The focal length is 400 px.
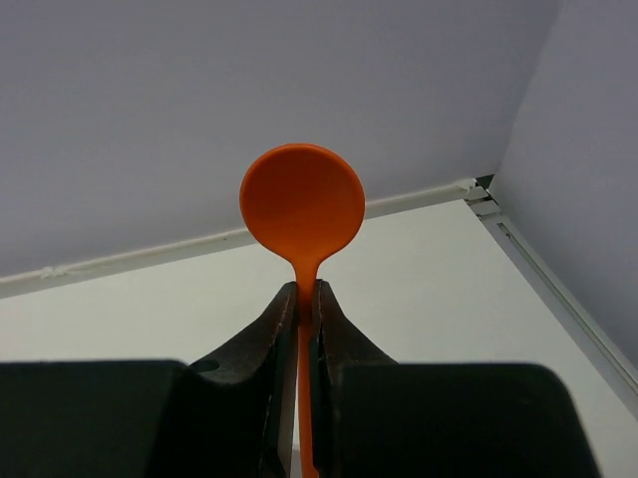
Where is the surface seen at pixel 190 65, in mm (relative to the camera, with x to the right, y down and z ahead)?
(-111, -152, 335)

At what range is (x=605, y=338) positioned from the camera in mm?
381

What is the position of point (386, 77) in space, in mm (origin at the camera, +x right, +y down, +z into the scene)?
(65, -164, 390)

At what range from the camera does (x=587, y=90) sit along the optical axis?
0.368 metres

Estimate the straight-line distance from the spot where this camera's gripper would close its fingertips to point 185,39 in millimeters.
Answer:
273

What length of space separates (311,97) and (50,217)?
0.296 meters

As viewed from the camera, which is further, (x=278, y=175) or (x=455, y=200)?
(x=455, y=200)

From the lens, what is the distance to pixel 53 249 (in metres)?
0.433

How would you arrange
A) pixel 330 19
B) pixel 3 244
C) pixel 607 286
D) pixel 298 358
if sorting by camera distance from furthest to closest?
pixel 3 244, pixel 607 286, pixel 330 19, pixel 298 358

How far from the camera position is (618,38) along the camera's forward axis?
1.084 feet

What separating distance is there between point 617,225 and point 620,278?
0.166ft

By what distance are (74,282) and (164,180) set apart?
151 millimetres

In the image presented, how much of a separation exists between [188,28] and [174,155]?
123 millimetres

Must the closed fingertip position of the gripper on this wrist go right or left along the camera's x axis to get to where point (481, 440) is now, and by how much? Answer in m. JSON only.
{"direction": "right", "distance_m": 0.017}

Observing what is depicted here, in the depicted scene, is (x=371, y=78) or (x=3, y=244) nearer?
(x=371, y=78)

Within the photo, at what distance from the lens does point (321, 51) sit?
355 mm

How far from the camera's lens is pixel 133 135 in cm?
36.7

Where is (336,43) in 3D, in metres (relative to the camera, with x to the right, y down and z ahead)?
(0.014, -0.179, 0.353)

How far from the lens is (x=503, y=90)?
1.428ft

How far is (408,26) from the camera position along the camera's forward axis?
35.8 centimetres

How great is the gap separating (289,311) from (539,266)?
0.417 m

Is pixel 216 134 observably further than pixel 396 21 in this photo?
Yes

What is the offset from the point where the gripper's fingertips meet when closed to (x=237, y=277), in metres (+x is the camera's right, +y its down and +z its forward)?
(-0.083, 0.018, 0.268)

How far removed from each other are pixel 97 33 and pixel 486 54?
0.357m

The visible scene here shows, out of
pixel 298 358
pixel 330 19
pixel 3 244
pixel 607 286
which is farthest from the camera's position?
pixel 3 244

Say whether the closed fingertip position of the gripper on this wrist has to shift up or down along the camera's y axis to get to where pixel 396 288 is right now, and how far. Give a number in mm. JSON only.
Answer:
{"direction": "down", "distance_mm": 28}

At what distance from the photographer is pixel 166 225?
45.1cm
